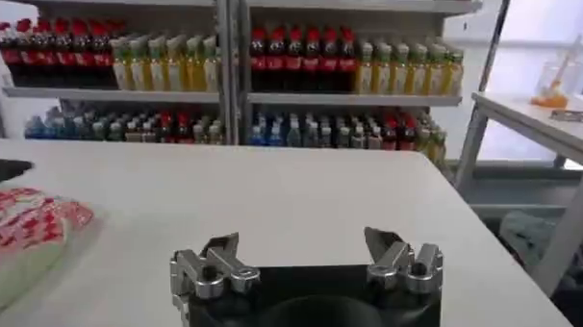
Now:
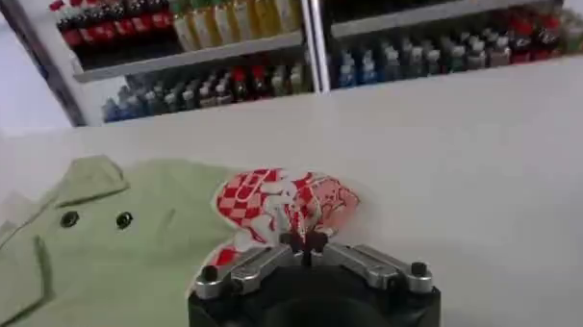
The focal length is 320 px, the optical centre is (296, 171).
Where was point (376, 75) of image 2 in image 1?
[282, 138]
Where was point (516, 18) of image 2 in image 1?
[392, 115]
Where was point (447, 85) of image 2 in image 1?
[270, 154]
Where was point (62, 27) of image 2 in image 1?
[2, 45]
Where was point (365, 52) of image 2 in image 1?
[276, 118]
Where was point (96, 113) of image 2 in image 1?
[19, 127]
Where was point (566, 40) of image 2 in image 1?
[419, 137]
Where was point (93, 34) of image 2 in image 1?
[34, 57]
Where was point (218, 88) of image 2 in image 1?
[145, 126]
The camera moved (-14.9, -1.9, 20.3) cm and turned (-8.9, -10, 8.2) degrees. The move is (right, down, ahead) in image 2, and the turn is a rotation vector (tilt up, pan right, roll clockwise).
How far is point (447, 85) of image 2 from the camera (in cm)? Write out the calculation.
In image 1: (270, 154)
Lens distortion: small
Without the rotation = (270, 154) rotated by (8.9, 10, -8.2) degrees = (320, 103)
Shift in x = 320 - 447 = -127 px
Pixels from centre = 320 - 296 = 24 px
Depth = (focal length * move right - pixels from centre * move ahead) / shift = (320 * (-14.9) - 24 * 20.3) / (-127) = (-4768 - 487.2) / (-127) = -5255.2 / (-127) = 41.4 cm
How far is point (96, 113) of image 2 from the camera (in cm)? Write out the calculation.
In image 1: (19, 127)
Lens distortion: small
Without the rotation = (19, 127) rotated by (8.9, 10, -8.2) degrees = (94, 116)
Shift in y = 116 - 113 = 3 px, too small to triangulate
Depth ≈ 199.9 cm
